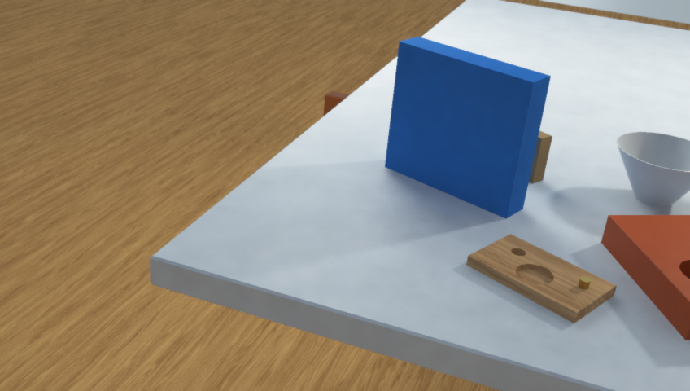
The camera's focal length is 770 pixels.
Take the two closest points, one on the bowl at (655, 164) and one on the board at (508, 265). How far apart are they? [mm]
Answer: 171 millimeters.
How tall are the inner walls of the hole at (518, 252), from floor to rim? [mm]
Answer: 5 millimeters.
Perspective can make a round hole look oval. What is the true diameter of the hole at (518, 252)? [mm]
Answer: 13 millimeters.
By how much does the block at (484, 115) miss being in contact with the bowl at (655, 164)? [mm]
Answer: 109 millimeters.
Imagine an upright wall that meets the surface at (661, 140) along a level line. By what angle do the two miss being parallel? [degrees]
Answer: 29°.
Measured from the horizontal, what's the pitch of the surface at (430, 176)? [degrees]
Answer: 90°.
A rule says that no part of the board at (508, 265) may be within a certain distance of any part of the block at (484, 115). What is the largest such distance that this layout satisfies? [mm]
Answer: 49 millimeters.
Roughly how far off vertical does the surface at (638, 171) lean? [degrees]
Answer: 30°.
